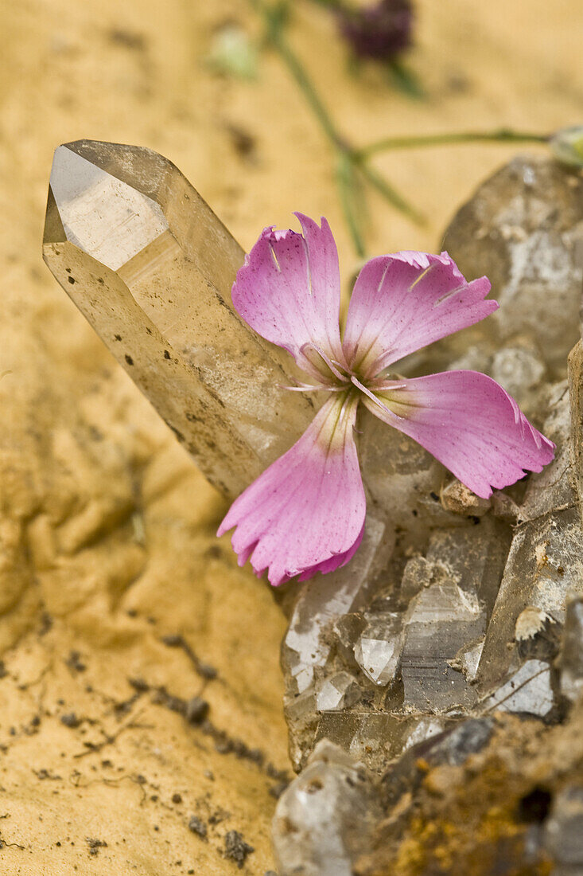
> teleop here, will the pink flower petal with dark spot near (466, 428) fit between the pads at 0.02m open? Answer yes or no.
yes
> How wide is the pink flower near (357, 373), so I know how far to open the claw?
Width-wise, the pink flower near (357, 373) comes in at 0.027m.
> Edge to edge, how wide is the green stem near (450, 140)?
The estimated width of the green stem near (450, 140) is 0.001m.
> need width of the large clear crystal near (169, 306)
The estimated width of the large clear crystal near (169, 306) is 0.013m.
